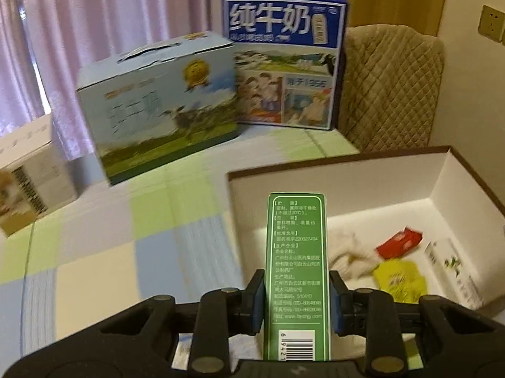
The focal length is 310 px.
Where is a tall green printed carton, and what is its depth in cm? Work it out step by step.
Pixel: (298, 253)
Edges: (265, 277), (328, 276)
Apparent span = sqrt((328 - 265)^2 + (277 - 276)^2) = 63 px
Physical span ≈ 2.9 cm
Distance = focal length * physical span / apparent span = 310 * 2.9 / 63 = 14.3 cm
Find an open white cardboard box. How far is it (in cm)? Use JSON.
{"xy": [451, 175], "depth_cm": 45.1}
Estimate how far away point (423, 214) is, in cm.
49.6
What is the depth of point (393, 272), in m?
0.39
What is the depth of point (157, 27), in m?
1.10
